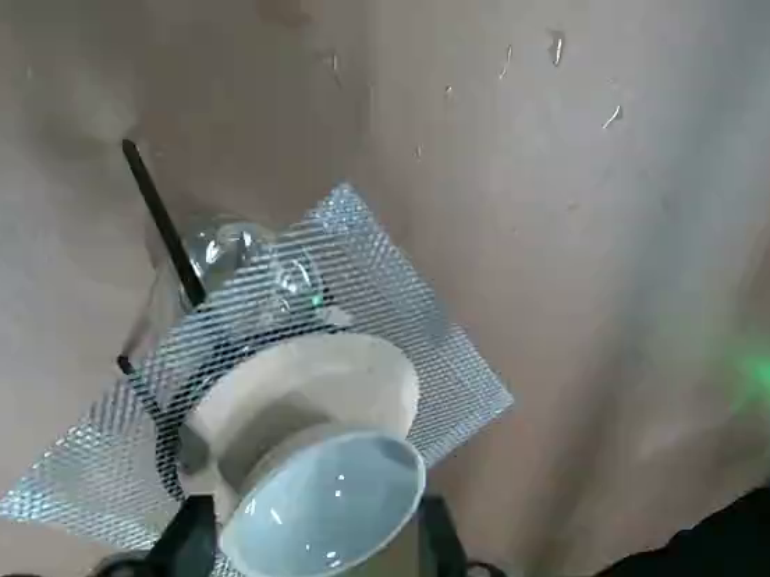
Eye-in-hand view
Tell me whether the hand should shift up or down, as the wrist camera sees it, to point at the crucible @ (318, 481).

up

